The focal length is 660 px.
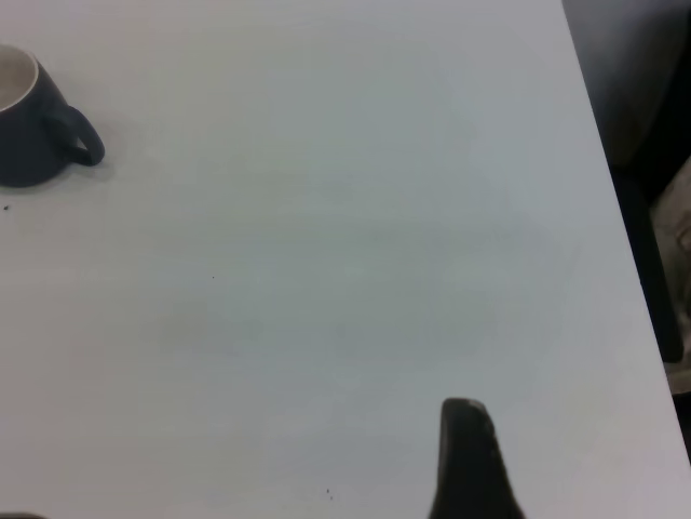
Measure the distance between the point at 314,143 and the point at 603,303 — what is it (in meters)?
0.279

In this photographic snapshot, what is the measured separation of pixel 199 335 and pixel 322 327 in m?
0.094

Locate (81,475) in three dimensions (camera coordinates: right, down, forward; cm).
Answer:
(-17.6, 14.4, 45.4)

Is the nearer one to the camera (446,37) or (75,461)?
(75,461)

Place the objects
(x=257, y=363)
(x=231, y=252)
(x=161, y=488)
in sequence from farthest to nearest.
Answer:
(x=231, y=252), (x=257, y=363), (x=161, y=488)

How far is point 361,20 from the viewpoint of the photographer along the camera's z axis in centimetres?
67.0

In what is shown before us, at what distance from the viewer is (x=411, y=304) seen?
52.0 cm

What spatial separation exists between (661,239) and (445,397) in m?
0.644

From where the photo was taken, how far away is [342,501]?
0.449 meters

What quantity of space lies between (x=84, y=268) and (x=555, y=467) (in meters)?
0.386

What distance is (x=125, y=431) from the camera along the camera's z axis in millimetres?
468

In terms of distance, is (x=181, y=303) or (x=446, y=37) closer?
(x=181, y=303)

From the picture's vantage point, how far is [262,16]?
669 millimetres

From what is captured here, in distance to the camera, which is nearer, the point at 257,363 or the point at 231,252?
the point at 257,363

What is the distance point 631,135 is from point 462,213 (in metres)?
0.785

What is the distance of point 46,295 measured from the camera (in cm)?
51.7

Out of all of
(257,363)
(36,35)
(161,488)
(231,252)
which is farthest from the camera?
(36,35)

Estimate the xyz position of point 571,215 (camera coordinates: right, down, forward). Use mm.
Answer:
(198, -42, 563)

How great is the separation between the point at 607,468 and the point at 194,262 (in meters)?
0.344

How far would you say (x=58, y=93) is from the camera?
0.529 meters

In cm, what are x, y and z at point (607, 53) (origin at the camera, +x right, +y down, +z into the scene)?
(42.3, -33.4, 104.8)

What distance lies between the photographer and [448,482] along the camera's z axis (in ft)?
0.314

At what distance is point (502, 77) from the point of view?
63.7cm
